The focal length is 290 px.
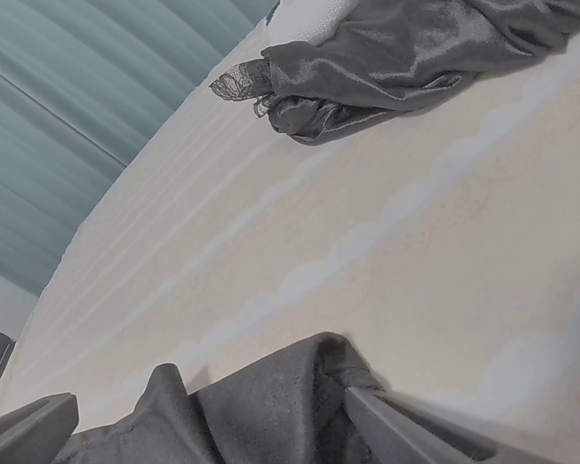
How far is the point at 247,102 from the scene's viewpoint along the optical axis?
0.373 metres

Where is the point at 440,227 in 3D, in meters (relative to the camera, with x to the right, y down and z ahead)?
(0.057, -0.002, 0.112)

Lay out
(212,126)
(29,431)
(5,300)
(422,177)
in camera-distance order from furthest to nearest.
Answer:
1. (5,300)
2. (212,126)
3. (422,177)
4. (29,431)

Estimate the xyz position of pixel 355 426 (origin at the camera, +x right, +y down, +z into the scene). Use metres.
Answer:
(0.023, 0.058, 0.082)

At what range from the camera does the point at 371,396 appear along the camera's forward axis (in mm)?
83

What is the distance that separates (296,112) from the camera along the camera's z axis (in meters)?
0.198

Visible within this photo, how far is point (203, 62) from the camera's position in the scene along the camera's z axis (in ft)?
3.987

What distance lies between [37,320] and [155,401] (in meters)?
0.919

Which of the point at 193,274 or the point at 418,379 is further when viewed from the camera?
the point at 193,274

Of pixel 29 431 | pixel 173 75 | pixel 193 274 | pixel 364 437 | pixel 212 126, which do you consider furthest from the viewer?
pixel 173 75

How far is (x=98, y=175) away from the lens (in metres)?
1.384

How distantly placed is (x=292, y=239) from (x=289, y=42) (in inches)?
5.48

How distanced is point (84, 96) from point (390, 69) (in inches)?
59.63

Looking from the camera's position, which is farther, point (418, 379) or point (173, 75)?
point (173, 75)

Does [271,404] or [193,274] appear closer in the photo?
[271,404]

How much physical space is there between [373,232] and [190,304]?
12.4 centimetres

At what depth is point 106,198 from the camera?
3.290 ft

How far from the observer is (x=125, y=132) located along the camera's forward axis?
1.292 m

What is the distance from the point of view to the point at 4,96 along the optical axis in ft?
3.143

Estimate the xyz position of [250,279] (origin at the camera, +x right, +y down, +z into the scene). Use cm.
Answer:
(-2.1, 2.6, 16.2)

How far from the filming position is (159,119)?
4.298 feet

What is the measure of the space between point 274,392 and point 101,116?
1.570m

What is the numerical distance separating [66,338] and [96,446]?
12.31 inches
